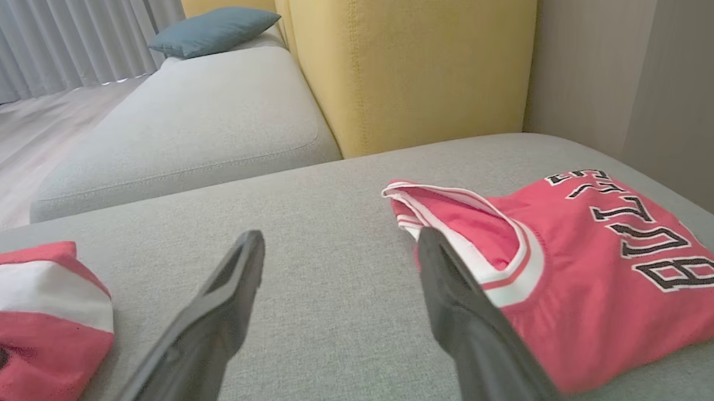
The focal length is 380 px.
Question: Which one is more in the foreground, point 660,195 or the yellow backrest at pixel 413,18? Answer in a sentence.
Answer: Checking point 660,195 against the yellow backrest at pixel 413,18, the one with less depth is point 660,195.

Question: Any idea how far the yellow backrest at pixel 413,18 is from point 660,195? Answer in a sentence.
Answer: A string stretched from the yellow backrest at pixel 413,18 to point 660,195 would measure 0.365 m.

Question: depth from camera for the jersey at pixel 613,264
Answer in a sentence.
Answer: Judging by eye, the jersey at pixel 613,264 is 0.238 m from the camera.

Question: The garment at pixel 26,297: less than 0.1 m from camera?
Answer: no

